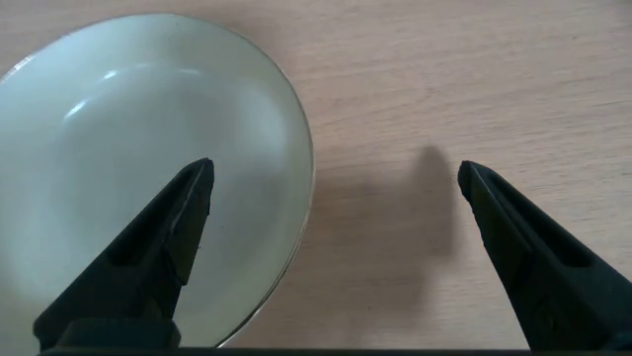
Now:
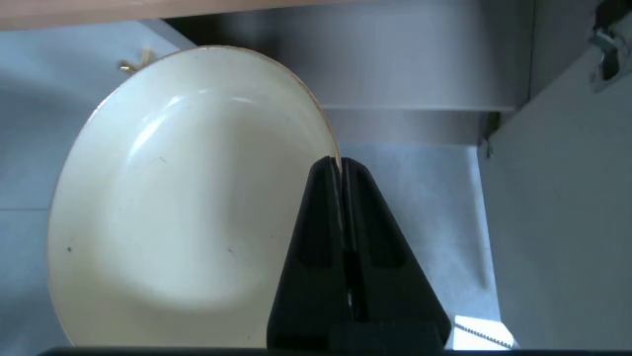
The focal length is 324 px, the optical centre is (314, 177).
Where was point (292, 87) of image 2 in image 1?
moved
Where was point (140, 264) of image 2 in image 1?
out of view
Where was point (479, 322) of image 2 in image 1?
out of view
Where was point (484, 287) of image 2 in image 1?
out of view
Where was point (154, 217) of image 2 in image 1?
out of view
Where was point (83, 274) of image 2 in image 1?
out of view
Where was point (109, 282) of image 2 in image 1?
out of view
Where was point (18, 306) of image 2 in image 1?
out of view
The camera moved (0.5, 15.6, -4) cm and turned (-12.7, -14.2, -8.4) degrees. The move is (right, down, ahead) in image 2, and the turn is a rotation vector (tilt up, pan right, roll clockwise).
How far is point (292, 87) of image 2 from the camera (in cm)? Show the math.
Match in image 1: it moved, so can't triangulate
Depth by eye ~ 15.5 cm
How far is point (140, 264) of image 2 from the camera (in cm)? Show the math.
Match in image 1: out of view, so can't triangulate
Depth by eye ~ 17.7 cm
